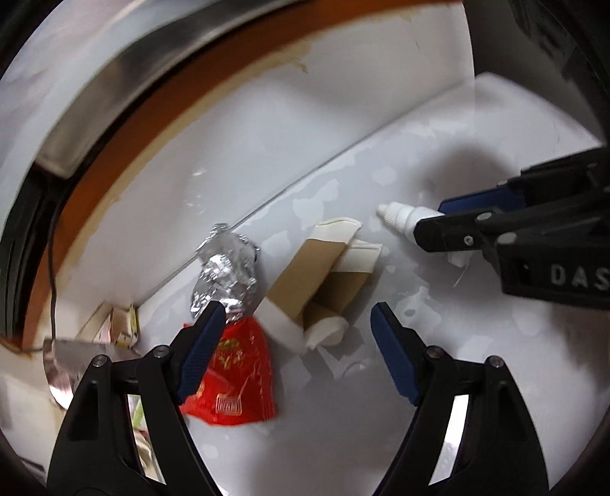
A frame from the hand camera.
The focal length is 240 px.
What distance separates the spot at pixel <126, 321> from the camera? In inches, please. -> 8.6 in.
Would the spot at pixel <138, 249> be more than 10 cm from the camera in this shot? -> Yes.
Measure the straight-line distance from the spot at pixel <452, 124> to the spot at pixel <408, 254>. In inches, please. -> 5.4 in.
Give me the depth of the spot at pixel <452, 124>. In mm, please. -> 159 mm.
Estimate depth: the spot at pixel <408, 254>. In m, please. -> 0.132 m.
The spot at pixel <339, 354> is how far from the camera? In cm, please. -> 12.2 cm.
